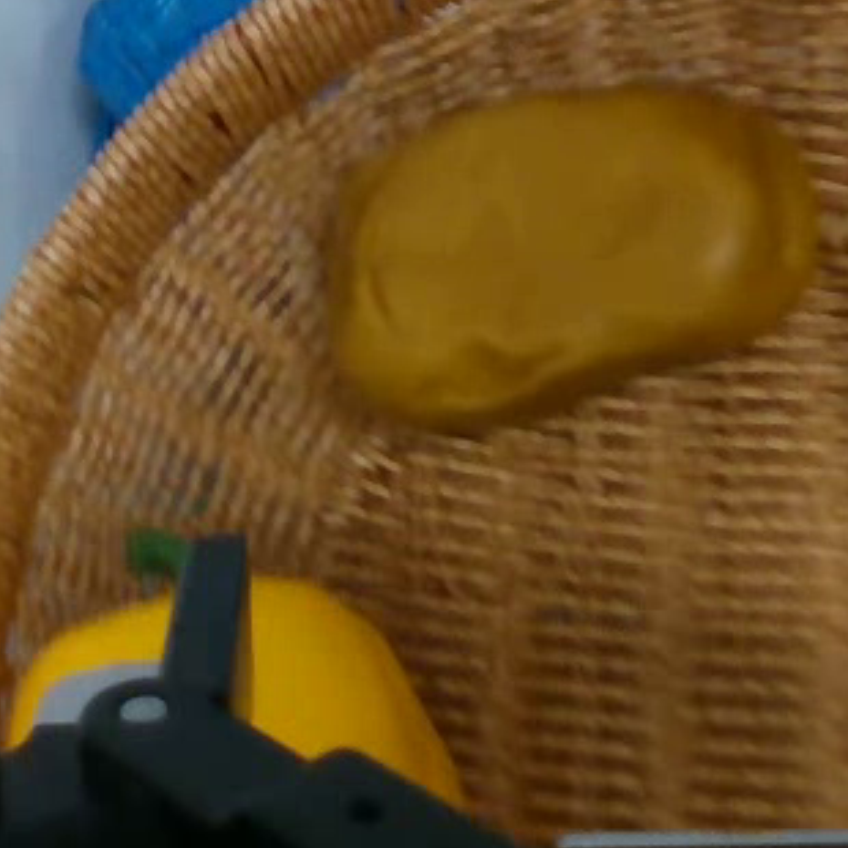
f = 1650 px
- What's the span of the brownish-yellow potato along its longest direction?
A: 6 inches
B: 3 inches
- B
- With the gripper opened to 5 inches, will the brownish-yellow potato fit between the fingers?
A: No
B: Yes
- B
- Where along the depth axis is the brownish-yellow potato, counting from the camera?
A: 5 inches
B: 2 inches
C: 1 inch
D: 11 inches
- D
